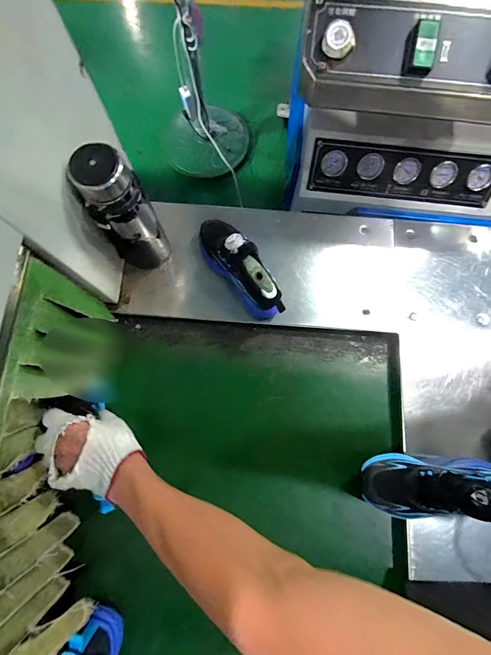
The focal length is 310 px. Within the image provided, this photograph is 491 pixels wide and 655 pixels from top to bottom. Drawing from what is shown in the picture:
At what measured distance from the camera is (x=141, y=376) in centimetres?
57.1

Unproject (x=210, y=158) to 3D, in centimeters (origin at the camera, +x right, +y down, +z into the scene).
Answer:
(-16.1, -78.6, 145.4)

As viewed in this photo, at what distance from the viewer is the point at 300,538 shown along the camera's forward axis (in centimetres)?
54.7

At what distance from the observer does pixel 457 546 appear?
521mm

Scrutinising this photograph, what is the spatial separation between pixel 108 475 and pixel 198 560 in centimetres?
15.5

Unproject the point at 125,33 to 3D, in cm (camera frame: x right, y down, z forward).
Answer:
(-75.0, -183.1, 194.8)

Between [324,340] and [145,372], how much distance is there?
0.34 m

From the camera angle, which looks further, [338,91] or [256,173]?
[256,173]

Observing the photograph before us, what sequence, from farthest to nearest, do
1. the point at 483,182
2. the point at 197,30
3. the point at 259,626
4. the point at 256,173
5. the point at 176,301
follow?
the point at 256,173
the point at 197,30
the point at 483,182
the point at 176,301
the point at 259,626

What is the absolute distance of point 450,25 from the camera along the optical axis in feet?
1.34

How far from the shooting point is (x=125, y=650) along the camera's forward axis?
58.2 cm

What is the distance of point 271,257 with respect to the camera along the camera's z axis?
0.61 metres

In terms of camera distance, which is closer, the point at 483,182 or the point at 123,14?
the point at 483,182

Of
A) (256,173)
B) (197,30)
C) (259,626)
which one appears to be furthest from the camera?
(256,173)

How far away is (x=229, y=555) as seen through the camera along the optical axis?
0.29 m

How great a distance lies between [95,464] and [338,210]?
72.0 cm

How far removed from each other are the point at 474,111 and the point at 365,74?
17.1 cm

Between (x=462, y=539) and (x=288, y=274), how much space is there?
0.54 m

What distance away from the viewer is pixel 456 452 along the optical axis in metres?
0.67

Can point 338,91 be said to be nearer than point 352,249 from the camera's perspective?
Yes

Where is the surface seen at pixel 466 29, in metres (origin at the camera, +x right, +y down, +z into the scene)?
(0.290, -0.391, 0.410)

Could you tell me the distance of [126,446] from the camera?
0.40 m

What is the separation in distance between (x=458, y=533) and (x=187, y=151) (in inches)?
62.97
